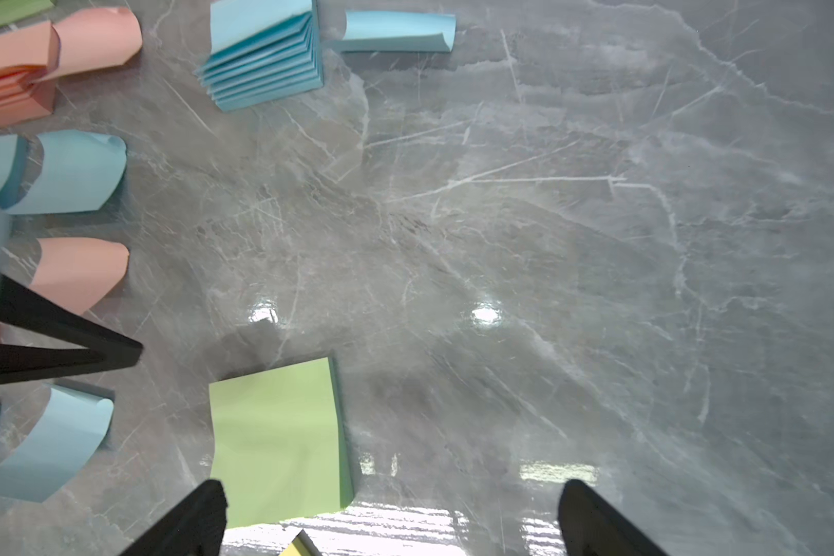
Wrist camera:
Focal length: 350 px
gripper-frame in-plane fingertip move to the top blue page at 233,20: 116 millimetres left, 145 millimetres up.
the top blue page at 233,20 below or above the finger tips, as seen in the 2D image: Above.
